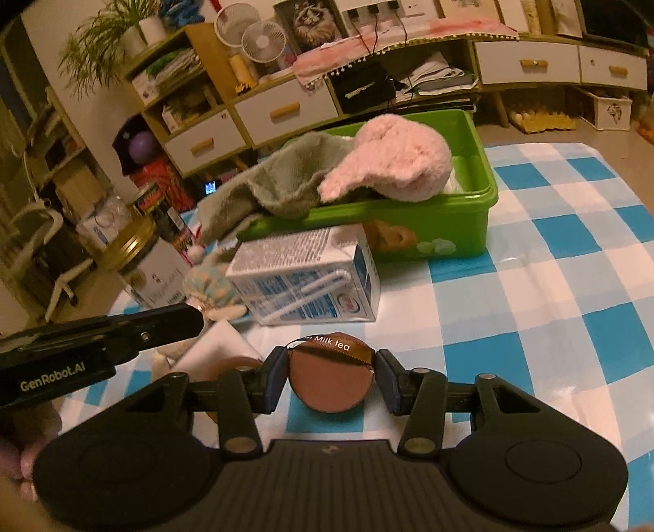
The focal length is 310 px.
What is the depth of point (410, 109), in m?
0.952
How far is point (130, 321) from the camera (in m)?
0.139
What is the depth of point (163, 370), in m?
0.239
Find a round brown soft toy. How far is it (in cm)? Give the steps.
Position in the image: (331, 385)
Endpoints: (328, 333), (336, 413)
Apparent size = √((336 - 328)² + (413 - 333)²) = 80 px
True size ≈ 3.9 cm
Distance = focal length · true size / apparent size = 310 · 3.9 / 80 = 15.1 cm
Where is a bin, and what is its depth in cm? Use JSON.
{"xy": [450, 221], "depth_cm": 21.1}
